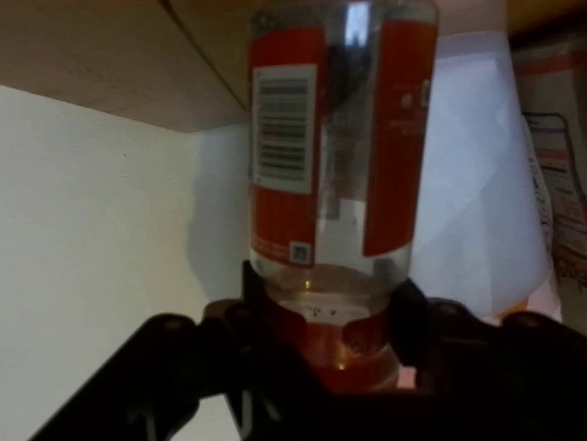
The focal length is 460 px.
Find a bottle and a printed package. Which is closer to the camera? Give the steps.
Bottle: at (344, 186), depth ≈ 12.8 cm
Printed package: at (576, 186), depth ≈ 27.8 cm
Comparison: 12.8 < 27.8
Closer: bottle
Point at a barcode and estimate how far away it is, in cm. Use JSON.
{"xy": [284, 128], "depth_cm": 12.8}
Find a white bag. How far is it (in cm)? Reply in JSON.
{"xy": [477, 186], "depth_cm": 26.0}
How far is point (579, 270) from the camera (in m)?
0.32
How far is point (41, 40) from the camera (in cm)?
13.8
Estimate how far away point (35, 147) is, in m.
0.50
